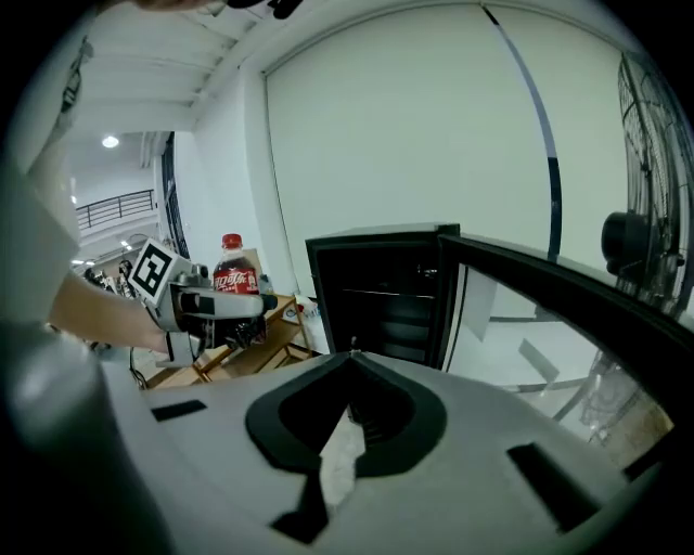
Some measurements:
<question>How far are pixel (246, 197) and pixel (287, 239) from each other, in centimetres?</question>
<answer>Approximately 43.2 cm.</answer>
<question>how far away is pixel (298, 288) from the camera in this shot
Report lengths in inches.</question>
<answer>Approximately 54.5 in.</answer>
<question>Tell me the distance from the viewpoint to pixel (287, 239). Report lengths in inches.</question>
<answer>Approximately 48.9 in.</answer>
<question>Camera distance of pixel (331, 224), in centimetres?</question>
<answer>Approximately 102.5 cm.</answer>
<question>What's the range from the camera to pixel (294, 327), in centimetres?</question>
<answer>Approximately 104.3 cm.</answer>
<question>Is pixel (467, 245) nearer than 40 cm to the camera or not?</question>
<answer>Yep.</answer>
